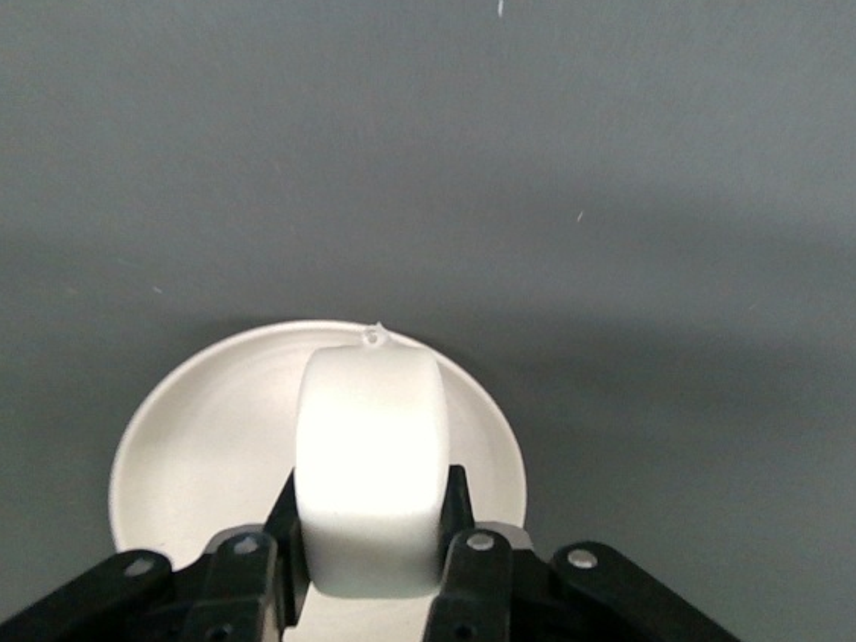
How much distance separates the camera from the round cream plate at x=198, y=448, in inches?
12 inches.
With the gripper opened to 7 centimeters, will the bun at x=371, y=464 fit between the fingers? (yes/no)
Yes.
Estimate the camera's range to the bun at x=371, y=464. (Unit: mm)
129 millimeters.
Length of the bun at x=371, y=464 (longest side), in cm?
6 centimeters.
